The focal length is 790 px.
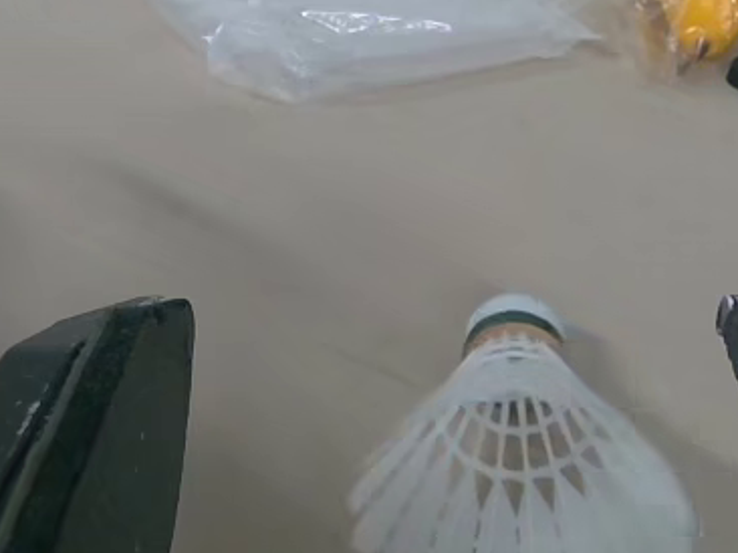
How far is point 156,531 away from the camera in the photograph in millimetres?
80

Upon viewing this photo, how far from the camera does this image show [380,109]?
0.31 meters

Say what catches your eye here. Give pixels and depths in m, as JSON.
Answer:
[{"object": "white shuttlecock", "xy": [523, 491], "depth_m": 0.179}]

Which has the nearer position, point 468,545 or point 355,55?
point 468,545

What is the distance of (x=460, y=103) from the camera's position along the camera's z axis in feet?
1.01

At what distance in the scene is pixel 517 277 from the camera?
0.774ft

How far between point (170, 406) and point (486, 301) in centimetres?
13.8

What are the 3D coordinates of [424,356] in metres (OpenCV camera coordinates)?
(0.015, 0.021, 0.214)

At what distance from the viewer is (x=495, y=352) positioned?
7.76 inches

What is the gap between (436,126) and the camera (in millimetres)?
300

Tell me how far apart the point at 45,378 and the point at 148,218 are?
20.3cm

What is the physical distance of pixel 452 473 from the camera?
183mm

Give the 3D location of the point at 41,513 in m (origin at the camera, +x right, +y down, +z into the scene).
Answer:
(-0.024, 0.018, 0.059)

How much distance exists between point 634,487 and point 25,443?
0.15 meters

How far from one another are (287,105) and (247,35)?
0.05 meters

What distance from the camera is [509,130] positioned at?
0.974ft

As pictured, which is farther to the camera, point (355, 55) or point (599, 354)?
point (355, 55)

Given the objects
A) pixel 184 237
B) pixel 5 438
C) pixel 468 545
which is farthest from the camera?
pixel 184 237
